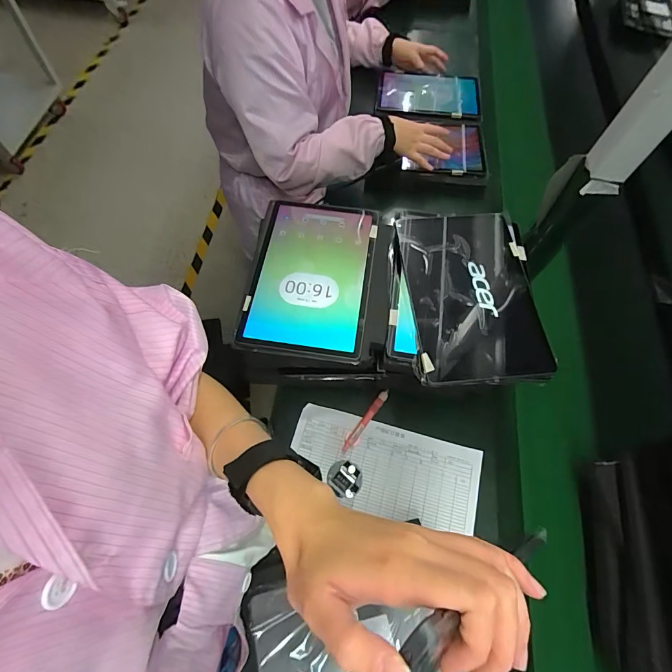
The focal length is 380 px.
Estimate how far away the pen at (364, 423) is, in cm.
61.2
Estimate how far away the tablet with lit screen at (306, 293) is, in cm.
54.8
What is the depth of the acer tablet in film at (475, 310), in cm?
51.7
